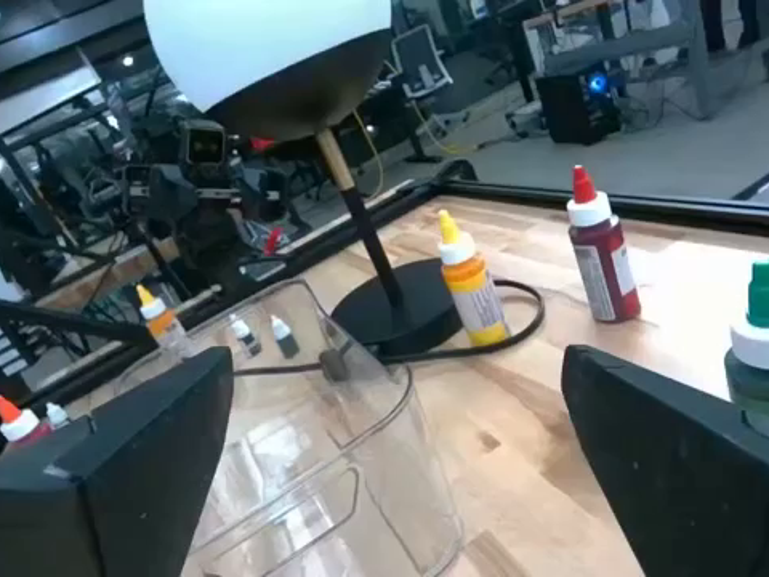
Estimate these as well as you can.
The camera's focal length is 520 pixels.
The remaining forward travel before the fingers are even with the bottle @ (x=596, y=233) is 252 mm.
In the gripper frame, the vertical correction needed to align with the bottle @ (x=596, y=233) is 34 mm down.
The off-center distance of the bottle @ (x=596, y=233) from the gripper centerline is 151 mm right.
